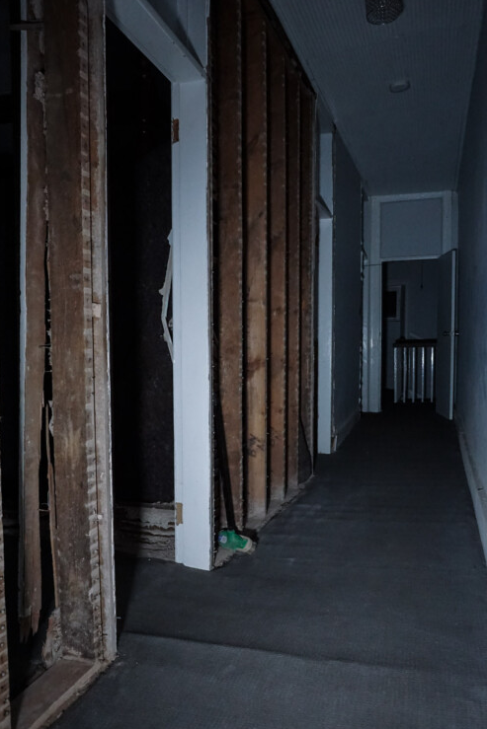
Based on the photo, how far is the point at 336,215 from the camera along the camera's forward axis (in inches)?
178

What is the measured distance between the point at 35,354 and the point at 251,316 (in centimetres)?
146

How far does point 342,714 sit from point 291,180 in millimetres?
2782

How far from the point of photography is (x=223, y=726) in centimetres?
124

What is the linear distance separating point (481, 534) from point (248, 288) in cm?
159

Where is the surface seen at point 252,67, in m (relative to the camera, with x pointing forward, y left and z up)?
(2.75, -0.05, 1.46)

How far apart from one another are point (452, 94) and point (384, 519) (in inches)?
128

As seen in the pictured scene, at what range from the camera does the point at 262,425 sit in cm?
278

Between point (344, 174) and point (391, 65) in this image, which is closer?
point (391, 65)

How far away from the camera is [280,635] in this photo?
5.38 ft

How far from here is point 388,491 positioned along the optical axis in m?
3.27

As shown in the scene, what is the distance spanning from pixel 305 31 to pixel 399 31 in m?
0.56

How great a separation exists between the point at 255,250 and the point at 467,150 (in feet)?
8.85

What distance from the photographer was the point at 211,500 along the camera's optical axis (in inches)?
84.3

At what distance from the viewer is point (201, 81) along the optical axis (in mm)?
2110

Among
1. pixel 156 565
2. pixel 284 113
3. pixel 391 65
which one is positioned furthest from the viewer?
pixel 391 65

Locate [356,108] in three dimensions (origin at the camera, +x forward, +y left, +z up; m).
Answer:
(4.39, -0.90, 2.04)

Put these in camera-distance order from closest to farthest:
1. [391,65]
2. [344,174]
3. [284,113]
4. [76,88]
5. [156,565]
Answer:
[76,88] → [156,565] → [284,113] → [391,65] → [344,174]

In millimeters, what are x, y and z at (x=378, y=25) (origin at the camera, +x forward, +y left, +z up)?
(3185, -779, 1951)

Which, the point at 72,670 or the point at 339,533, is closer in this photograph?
the point at 72,670

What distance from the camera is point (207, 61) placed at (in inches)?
84.3

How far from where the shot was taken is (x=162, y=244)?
251cm

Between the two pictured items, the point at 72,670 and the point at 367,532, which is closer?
the point at 72,670
